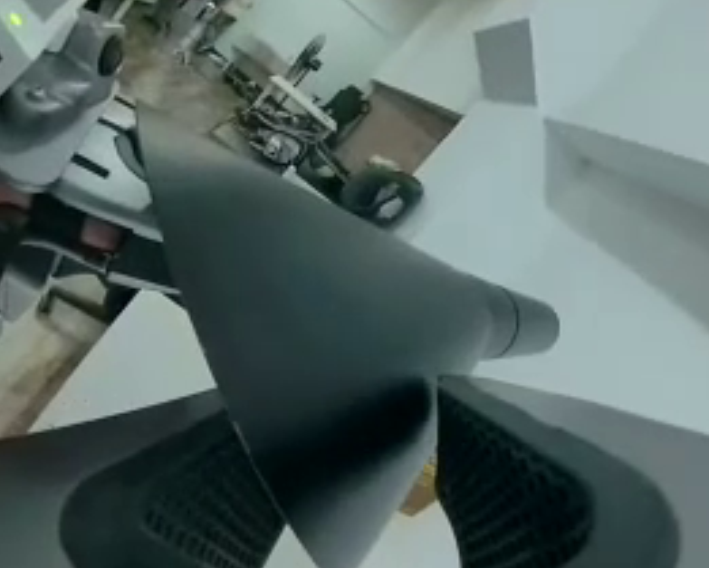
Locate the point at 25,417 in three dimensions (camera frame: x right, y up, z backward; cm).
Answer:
(-99.6, -45.7, -111.4)

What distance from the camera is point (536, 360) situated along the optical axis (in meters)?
0.719

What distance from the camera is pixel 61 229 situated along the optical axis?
0.550 feet

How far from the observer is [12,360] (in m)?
1.183

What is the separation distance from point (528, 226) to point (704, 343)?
1.705 feet

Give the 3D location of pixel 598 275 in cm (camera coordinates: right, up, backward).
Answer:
(44.1, -0.2, -68.8)

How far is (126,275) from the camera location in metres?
0.198

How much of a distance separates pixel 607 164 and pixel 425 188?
1.576 feet

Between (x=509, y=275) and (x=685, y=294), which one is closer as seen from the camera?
(x=685, y=294)

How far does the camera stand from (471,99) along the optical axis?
1.483 m

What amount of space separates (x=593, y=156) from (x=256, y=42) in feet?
19.156

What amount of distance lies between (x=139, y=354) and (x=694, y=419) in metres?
0.753

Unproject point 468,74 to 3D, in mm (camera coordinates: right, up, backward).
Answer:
(539, 964, -1711)

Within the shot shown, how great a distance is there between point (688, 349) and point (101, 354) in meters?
0.805

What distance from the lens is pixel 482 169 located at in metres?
0.881

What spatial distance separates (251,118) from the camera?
1708mm

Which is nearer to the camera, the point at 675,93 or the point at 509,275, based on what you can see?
the point at 675,93

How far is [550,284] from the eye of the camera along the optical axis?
787 millimetres

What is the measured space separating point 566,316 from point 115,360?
2.406 ft

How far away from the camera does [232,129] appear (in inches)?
64.69
